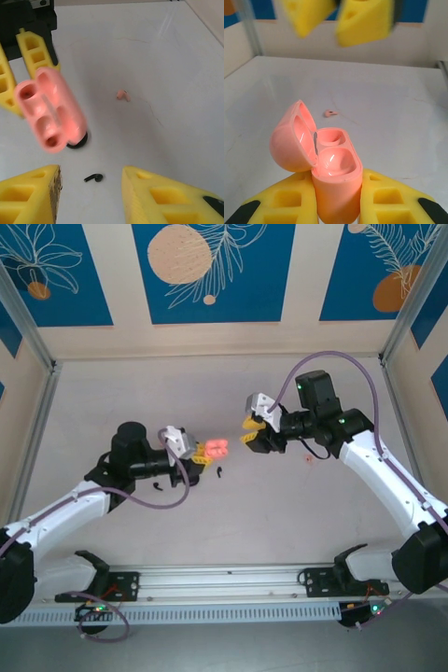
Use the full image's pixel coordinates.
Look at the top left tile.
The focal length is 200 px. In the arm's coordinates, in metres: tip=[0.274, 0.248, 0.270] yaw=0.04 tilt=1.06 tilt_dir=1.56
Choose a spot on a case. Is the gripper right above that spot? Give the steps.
Case: at (52, 114)
Spot straight below the gripper: (76, 216)
Error right in the image ~ -0.026 m
Error up in the image ~ 0.049 m
Image right, in the arm's axes = (cos(yaw), sin(yaw)) = (cos(0.04), sin(0.04)) = (0.999, 0.040)
Image up, in the arm's axes = (-sin(yaw), cos(yaw)) = (-0.040, 0.999)
Move = error right * image right + error up * image up = -0.026 * (0.999, 0.040) + 0.049 * (-0.040, 0.999) = (-0.028, 0.048) m
New position = tip + move = (0.274, 0.248) + (-0.028, 0.048) = (0.246, 0.296) m
Distance to move = sqrt((-0.028)**2 + 0.048**2) = 0.056 m
Lined up (within 0.02 m)? 0.056 >= 0.02, so no
